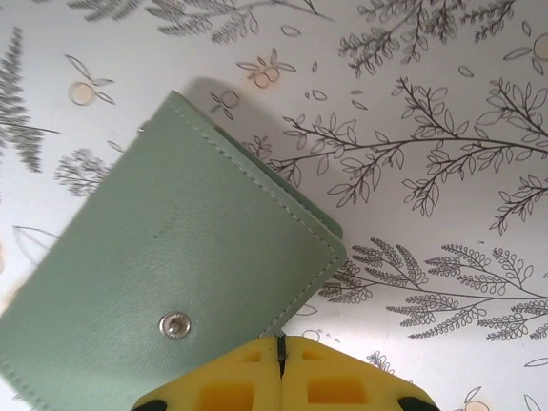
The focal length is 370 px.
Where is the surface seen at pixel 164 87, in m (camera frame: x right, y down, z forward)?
(-0.038, -0.041, 0.130)

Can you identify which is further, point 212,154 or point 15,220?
point 15,220

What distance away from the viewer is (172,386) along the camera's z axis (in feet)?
0.219

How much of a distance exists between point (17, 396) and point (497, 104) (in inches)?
8.20

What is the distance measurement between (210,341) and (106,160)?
7.3 centimetres

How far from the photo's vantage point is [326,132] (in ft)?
0.424

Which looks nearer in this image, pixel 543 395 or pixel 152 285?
pixel 152 285

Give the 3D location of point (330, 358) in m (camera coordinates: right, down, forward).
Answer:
(0.012, 0.032, 0.077)

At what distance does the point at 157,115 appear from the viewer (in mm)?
113

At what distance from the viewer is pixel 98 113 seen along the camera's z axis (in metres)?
0.131

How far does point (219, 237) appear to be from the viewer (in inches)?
4.34

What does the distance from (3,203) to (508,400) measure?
0.201 metres

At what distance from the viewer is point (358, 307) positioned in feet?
0.442

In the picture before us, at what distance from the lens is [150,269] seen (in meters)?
0.112

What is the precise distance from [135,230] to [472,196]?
0.113 m

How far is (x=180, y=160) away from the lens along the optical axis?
0.111 metres

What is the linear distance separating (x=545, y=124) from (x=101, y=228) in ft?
0.496

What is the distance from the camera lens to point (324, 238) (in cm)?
11.0

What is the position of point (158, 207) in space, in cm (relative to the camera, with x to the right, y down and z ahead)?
(-3.4, 0.1, 11.2)

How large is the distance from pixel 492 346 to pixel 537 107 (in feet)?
0.284
